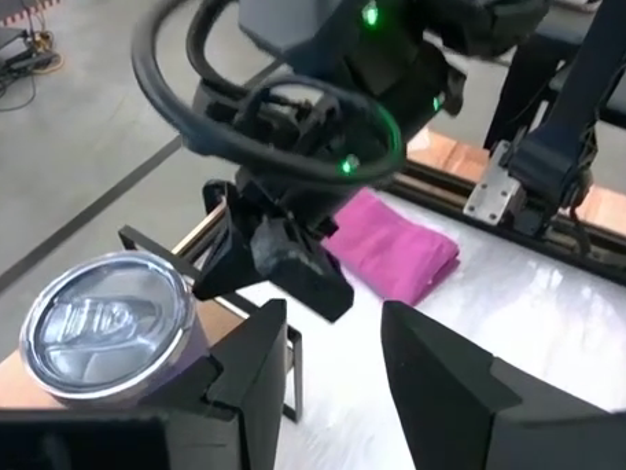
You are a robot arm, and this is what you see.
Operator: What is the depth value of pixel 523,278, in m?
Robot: 0.587m
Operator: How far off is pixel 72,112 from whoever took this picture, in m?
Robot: 2.461m
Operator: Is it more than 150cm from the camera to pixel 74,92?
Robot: Yes
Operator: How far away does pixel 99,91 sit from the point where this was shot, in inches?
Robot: 102.2in
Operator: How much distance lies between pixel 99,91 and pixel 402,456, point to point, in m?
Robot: 2.766m
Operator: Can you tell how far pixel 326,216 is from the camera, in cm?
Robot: 26.2cm
